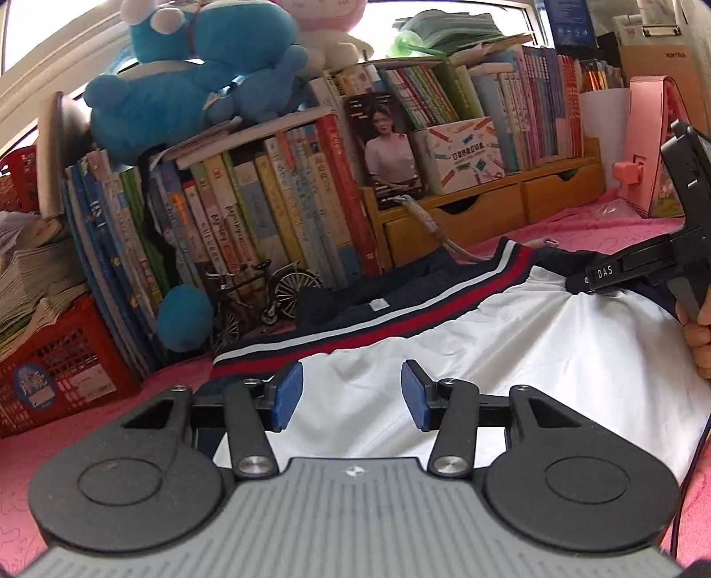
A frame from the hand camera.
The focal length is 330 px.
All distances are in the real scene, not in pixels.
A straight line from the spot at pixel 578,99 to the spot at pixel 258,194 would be 62.1 cm long.
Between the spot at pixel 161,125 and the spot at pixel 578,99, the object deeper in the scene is the spot at pixel 578,99.
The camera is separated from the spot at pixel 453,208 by 43.4 cm.
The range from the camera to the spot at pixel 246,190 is 38.7 cm.
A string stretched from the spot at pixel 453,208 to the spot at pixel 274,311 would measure 27.3 cm.
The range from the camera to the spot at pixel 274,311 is 39.0 cm.
